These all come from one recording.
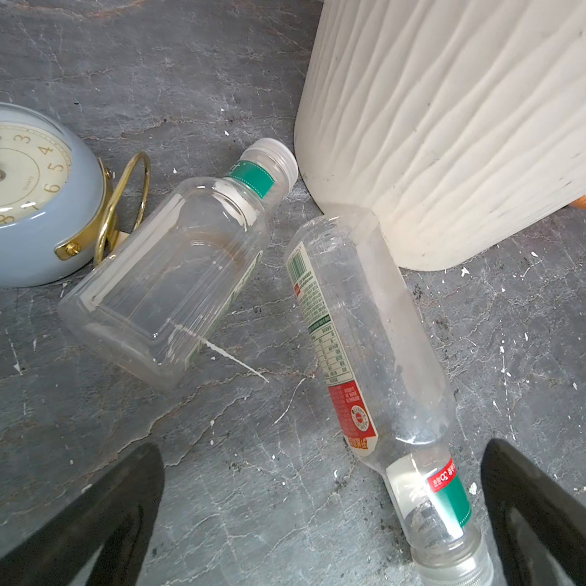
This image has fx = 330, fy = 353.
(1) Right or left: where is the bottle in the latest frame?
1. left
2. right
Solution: 1. left
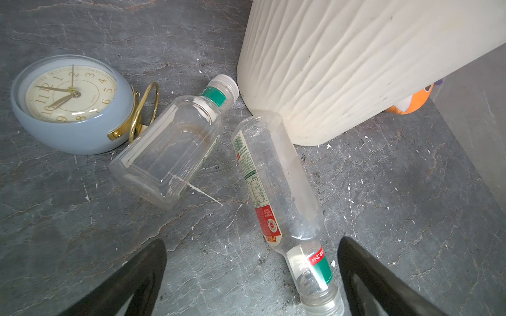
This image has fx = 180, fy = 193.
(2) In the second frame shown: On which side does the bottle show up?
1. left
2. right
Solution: 1. left
